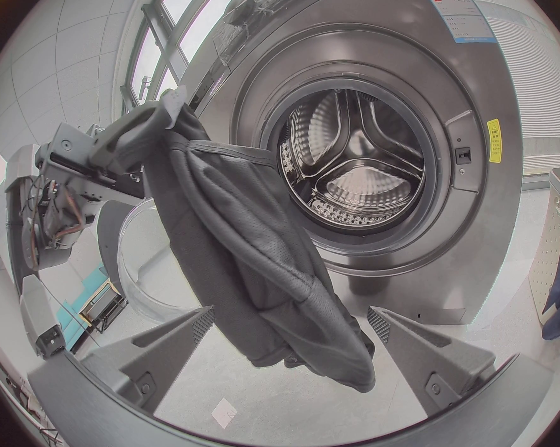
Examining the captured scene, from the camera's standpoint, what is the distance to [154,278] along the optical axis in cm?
33.8

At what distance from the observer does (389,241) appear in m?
0.266

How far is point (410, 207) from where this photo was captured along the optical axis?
0.261 metres

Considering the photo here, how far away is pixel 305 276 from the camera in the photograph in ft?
0.317

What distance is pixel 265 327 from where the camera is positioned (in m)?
0.133

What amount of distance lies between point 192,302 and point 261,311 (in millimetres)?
365

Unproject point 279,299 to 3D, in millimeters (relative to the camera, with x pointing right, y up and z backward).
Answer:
(-1, -53, -107)

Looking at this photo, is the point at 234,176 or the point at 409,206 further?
the point at 409,206

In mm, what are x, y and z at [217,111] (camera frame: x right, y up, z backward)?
(-133, 236, -294)

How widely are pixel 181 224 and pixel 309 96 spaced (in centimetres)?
23.8

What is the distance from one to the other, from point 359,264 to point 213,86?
1.603 ft

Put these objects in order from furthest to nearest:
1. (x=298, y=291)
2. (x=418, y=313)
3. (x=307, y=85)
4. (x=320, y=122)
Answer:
1. (x=320, y=122)
2. (x=418, y=313)
3. (x=307, y=85)
4. (x=298, y=291)

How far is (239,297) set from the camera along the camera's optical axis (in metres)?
0.125

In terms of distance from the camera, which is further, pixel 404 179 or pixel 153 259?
pixel 404 179

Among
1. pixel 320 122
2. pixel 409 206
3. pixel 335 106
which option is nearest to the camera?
pixel 409 206

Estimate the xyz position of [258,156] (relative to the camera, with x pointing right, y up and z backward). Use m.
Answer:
(-0.016, 0.049, -0.115)

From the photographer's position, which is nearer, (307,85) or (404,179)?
(307,85)

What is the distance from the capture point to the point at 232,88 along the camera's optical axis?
0.245m

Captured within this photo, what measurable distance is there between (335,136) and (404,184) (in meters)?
0.273

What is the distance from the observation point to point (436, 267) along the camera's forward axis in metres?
0.226

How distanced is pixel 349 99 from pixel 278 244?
51.2cm

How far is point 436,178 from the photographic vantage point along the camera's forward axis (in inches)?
6.54

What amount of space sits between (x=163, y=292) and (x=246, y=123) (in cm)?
44.7
